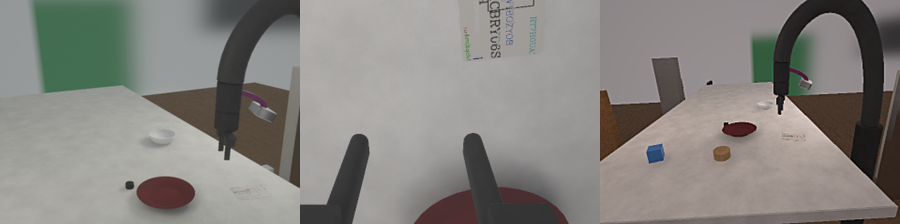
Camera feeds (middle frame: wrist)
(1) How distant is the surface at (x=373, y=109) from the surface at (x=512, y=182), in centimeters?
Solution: 13.4
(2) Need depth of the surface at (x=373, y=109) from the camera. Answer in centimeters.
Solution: 20.5
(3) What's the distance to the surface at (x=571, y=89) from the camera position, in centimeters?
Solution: 21.0
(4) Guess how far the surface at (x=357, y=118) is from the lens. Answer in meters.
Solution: 0.209
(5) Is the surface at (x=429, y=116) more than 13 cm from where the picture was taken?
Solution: Yes
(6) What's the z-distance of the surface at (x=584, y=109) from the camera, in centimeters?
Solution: 22.0
